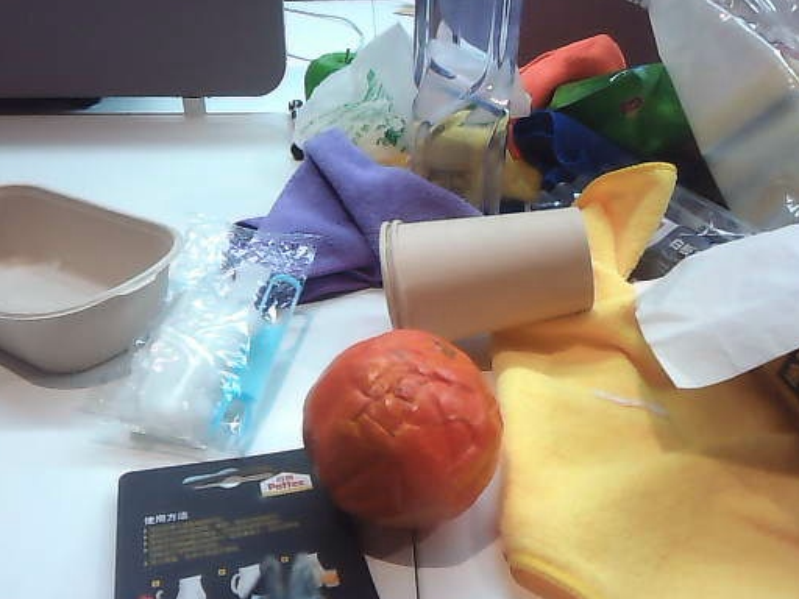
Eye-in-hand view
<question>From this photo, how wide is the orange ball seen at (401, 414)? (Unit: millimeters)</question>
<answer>70 millimetres</answer>
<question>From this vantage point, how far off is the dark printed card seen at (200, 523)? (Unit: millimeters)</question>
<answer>278 millimetres</answer>
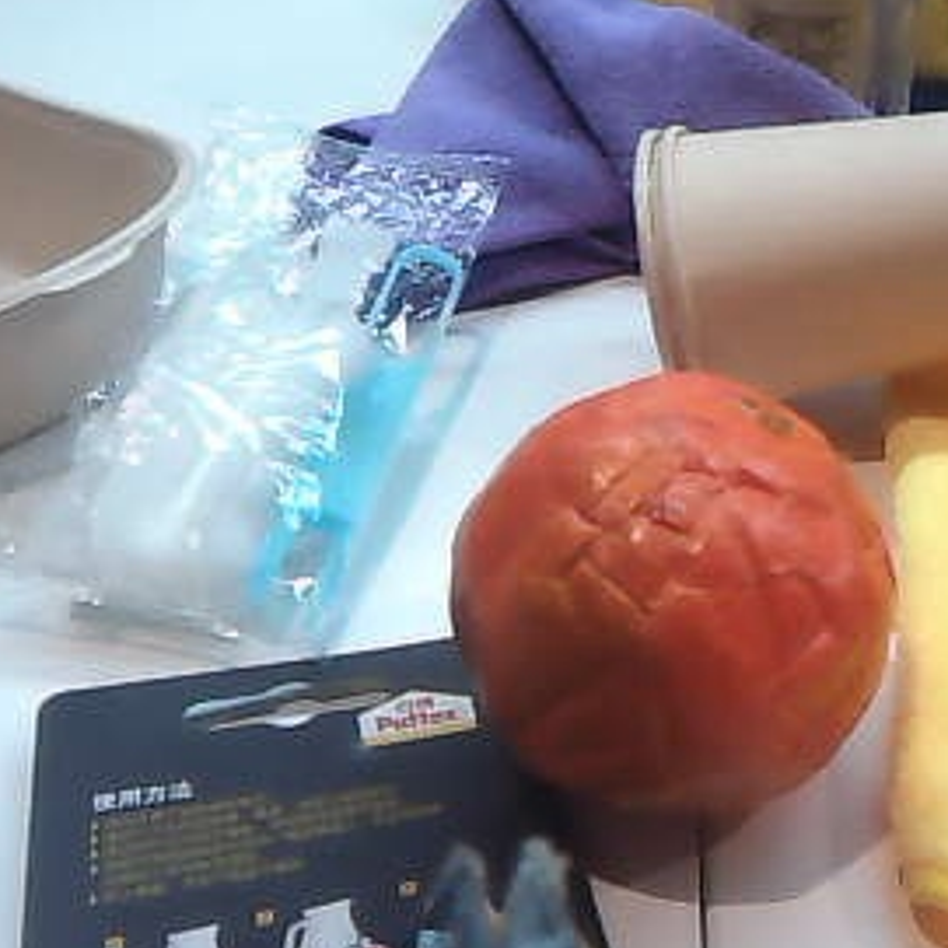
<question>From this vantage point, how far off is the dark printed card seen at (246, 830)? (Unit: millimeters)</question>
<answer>273 millimetres</answer>
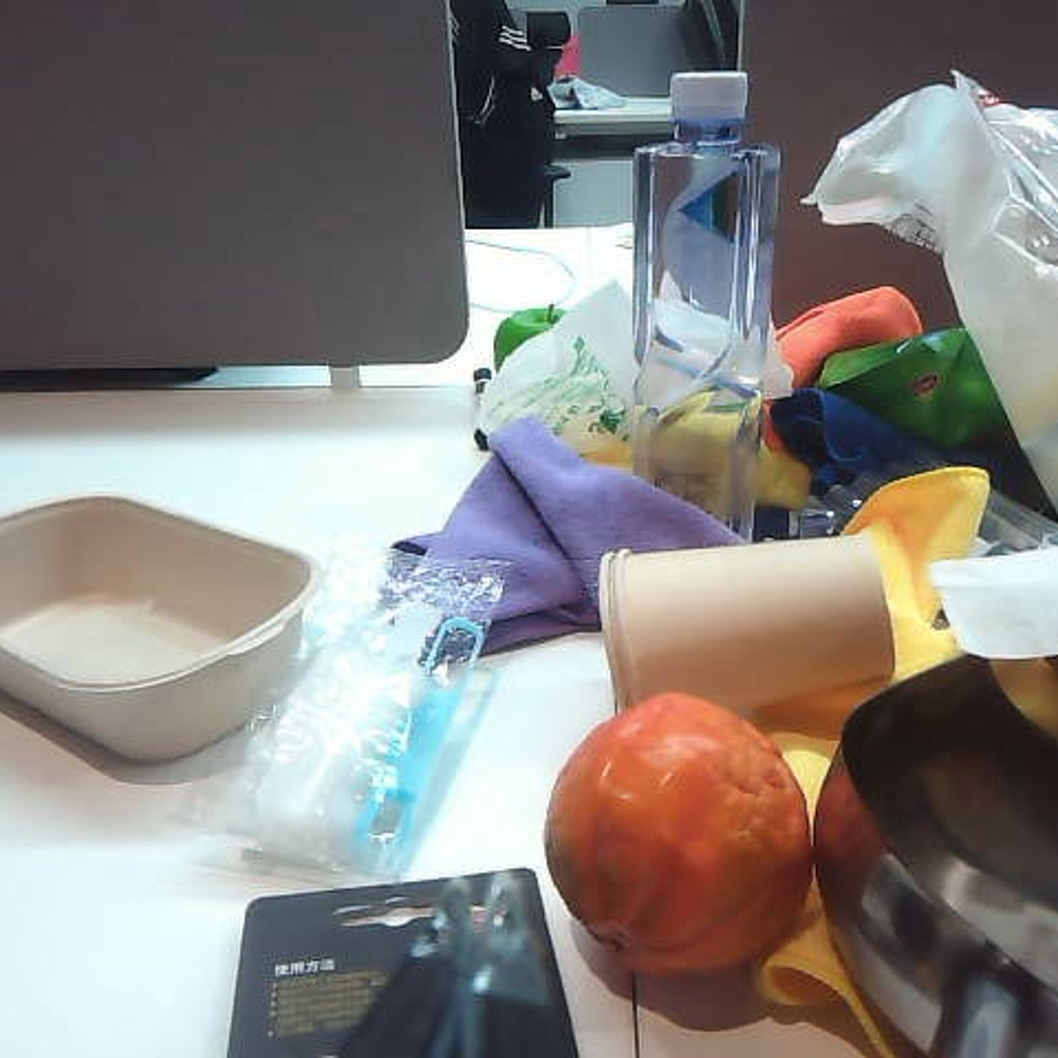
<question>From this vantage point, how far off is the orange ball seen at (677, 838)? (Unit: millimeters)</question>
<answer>254 millimetres</answer>
